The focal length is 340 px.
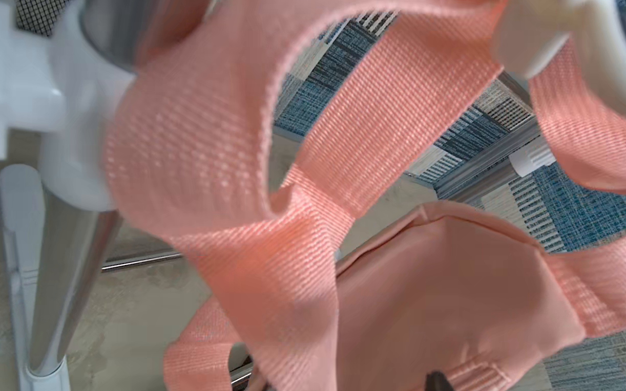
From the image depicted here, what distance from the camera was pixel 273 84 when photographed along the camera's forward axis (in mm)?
68

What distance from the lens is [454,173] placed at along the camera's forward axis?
3.165ft

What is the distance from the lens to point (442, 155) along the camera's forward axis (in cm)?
89.3

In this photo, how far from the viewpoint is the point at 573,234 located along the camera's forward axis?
0.709 metres

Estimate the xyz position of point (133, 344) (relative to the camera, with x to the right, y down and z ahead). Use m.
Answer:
(-0.195, 0.157, 0.416)

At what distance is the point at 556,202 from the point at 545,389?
40.2 cm

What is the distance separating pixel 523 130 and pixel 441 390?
0.919 m

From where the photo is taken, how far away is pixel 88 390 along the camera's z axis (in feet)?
1.244

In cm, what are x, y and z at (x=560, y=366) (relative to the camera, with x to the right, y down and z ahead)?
(54.9, 35.6, 69.0)

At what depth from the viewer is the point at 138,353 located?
1.358 feet

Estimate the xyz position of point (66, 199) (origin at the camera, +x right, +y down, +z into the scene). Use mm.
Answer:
(-67, 1, 106)

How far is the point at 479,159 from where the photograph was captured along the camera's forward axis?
90.8cm

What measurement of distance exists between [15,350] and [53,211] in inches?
13.41

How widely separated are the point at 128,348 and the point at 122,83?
1.348ft

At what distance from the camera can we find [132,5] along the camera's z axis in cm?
7.0

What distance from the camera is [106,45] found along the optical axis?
0.257ft
